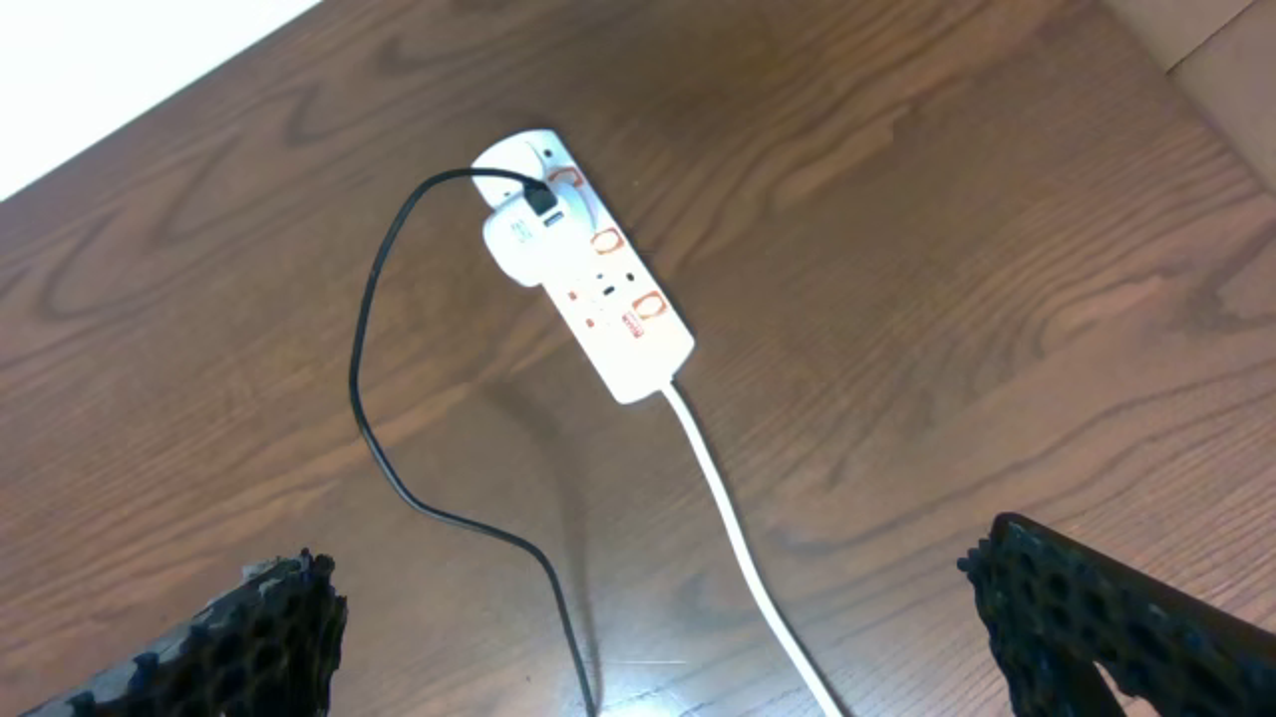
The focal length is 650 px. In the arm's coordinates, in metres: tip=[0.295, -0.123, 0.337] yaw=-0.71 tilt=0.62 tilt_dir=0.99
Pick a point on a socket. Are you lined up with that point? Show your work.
Socket: at (589, 269)
Going straight down, the gripper lands at: (681, 505)
Gap right in the picture ≈ -0.062 m
Gap up in the picture ≈ 0.155 m
Picture right, in the arm's axes = (cos(yaw), sin(yaw)) = (cos(-0.71), sin(-0.71)) = (0.758, -0.652)
Picture up, in the arm's axes = (-sin(yaw), cos(yaw)) = (0.652, 0.758)
Move = gap right × picture right + gap up × picture up = -0.062 × (0.758, -0.652) + 0.155 × (0.652, 0.758) = (0.054, 0.158) m
Target = tip + move = (0.295, -0.123) + (0.054, 0.158) = (0.349, 0.035) m
Length of the move = √(0.054² + 0.158²) = 0.167 m
Lined up (within 0.02 m)? 0.167 ≥ 0.02, so no
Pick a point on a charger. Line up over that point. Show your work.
Charger: at (527, 241)
Going straight down, the gripper lands at: (681, 505)
Gap right in the picture ≈ -0.096 m
Gap up in the picture ≈ 0.164 m
Picture right, in the arm's axes = (cos(yaw), sin(yaw)) = (cos(-0.71), sin(-0.71)) = (0.758, -0.652)
Picture up, in the arm's axes = (-sin(yaw), cos(yaw)) = (0.652, 0.758)
Move = gap right × picture right + gap up × picture up = -0.096 × (0.758, -0.652) + 0.164 × (0.652, 0.758) = (0.034, 0.187) m
Target = tip + move = (0.295, -0.123) + (0.034, 0.187) = (0.329, 0.064) m
Length of the move = √(0.034² + 0.187²) = 0.190 m
Lined up before moving (within 0.02 m)? 0.190 ≥ 0.02, so no
